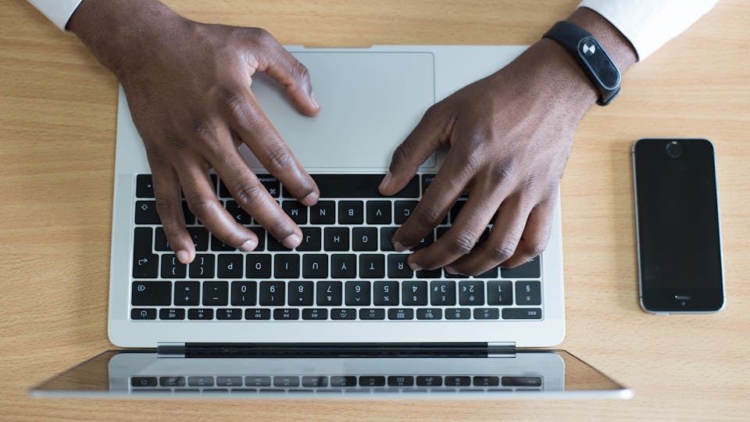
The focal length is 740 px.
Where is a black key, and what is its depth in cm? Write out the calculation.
Location: (359, 186)
Edge pixels: (315, 182), (419, 189)
Size in pixels = √((419 − 315)² + (189 − 182)²) = 104 px
True size ≈ 7.1 cm
Depth = focal length × true size ÷ size in pixels = 740 × 7.1 ÷ 104 = 50.5 cm
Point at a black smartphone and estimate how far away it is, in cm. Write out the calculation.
Location: (678, 225)
Edge pixels: (670, 139), (684, 311)
Size in pixels = √((684 − 670)² + (311 − 139)²) = 173 px
True size ≈ 11.9 cm
Depth = focal length × true size ÷ size in pixels = 740 × 11.9 ÷ 173 = 50.9 cm
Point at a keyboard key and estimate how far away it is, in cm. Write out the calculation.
Location: (144, 255)
Edge pixels: (141, 227), (146, 277)
Size in pixels = √((146 − 141)² + (277 − 227)²) = 50 px
True size ≈ 3.4 cm
Depth = focal length × true size ÷ size in pixels = 740 × 3.4 ÷ 50 = 50.3 cm
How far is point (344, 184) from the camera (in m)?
0.51
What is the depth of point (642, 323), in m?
0.51
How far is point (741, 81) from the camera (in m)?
0.53
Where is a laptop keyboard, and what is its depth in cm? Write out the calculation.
Location: (318, 265)
Edge pixels: (133, 255), (540, 274)
Size in pixels = √((540 − 133)² + (274 − 255)²) = 407 px
True size ≈ 27.3 cm
Depth = focal length × true size ÷ size in pixels = 740 × 27.3 ÷ 407 = 49.6 cm
